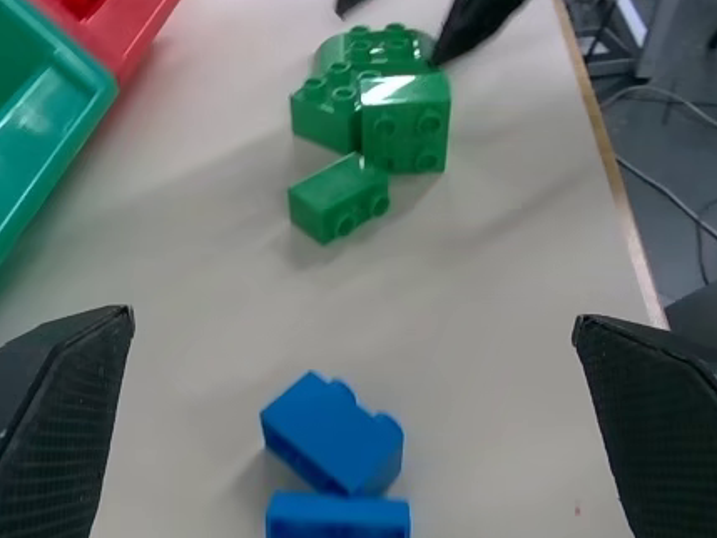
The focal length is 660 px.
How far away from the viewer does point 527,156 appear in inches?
10.31

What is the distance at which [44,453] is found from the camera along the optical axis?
0.213ft

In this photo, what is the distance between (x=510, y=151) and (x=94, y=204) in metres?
0.17

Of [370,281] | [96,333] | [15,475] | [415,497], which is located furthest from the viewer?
[370,281]

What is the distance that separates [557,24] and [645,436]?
11.70 inches

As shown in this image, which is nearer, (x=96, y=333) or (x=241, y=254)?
(x=96, y=333)

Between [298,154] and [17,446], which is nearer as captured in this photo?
[17,446]

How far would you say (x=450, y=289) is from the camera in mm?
214

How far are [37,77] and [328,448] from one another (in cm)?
18.1

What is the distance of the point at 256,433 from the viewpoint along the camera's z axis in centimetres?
17.9

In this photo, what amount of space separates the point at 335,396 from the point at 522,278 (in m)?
0.08

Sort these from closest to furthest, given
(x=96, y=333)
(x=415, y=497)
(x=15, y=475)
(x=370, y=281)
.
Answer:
(x=15, y=475), (x=96, y=333), (x=415, y=497), (x=370, y=281)

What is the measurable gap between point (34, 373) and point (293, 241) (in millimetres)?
169

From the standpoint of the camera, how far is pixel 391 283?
21.8 centimetres

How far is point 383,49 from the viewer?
285 mm

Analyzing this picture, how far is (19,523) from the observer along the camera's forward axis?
60mm

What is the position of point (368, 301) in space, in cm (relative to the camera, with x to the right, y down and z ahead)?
(0.3, 1.1, 21.3)

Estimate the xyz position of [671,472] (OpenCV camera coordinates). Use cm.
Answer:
(3.6, 2.4, 7.9)

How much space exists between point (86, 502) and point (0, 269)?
0.18 meters

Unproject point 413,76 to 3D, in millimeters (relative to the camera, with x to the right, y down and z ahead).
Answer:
(21, -76, 265)

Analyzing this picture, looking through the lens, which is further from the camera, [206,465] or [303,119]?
[303,119]

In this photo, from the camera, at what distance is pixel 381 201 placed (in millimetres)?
241

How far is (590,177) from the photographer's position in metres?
0.25
